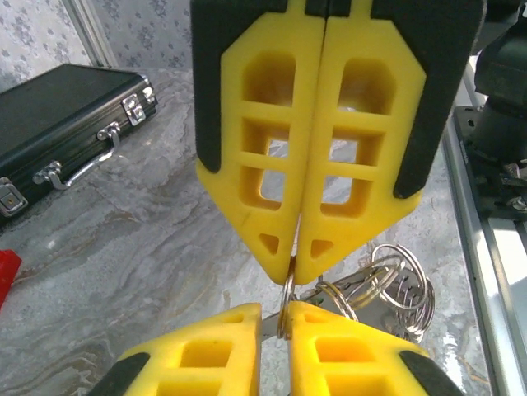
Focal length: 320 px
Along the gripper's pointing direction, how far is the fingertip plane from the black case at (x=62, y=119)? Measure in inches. 13.0 in.
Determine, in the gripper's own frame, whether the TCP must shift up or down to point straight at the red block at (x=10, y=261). Down.
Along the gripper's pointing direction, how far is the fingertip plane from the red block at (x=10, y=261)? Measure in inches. 7.3 in.
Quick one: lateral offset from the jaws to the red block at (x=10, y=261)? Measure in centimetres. 25.6 cm left.
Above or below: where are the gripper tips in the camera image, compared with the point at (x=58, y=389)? Above.
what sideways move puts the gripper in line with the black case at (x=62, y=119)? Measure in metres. 0.260 m left.
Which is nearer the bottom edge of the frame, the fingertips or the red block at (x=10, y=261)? The fingertips.
